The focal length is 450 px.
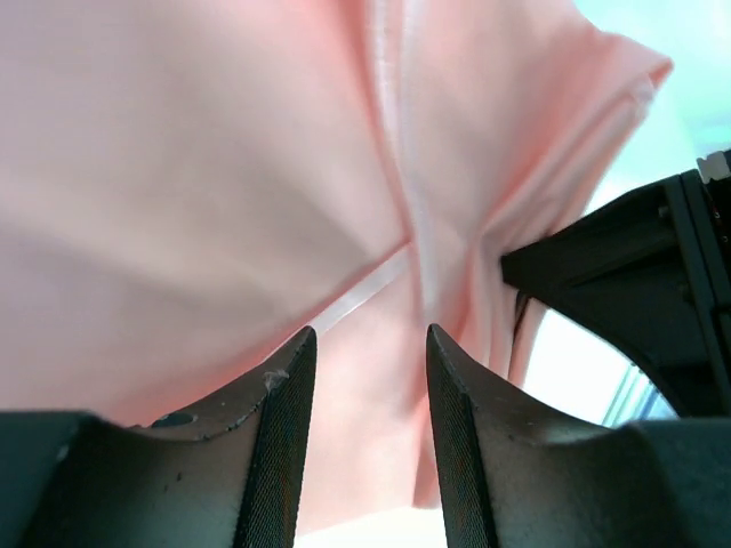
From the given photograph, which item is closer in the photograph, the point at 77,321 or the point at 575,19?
the point at 77,321

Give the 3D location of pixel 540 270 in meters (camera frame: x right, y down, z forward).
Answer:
(0.076, -0.003, 0.200)

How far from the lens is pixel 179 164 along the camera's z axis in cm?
12.7

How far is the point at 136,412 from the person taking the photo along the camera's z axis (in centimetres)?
13.9

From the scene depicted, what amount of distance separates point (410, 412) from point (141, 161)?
0.154m

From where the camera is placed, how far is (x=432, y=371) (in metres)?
0.131

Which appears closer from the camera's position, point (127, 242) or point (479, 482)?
point (479, 482)

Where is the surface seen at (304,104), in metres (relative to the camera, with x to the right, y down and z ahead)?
(-0.022, -0.055, 0.143)

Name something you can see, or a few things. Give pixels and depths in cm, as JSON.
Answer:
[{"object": "pink cloth", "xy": [206, 171], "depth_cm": 13.2}]

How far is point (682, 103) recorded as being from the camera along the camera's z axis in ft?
0.940

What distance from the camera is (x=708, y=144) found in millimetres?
326

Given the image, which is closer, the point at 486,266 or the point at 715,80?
the point at 486,266

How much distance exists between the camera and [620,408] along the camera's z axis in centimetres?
35.8

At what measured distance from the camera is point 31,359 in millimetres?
119

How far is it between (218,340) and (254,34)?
9.5cm

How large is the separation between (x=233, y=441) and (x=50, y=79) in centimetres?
10.0

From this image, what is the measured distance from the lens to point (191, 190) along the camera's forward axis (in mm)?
131

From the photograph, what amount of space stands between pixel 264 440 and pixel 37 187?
0.087 meters
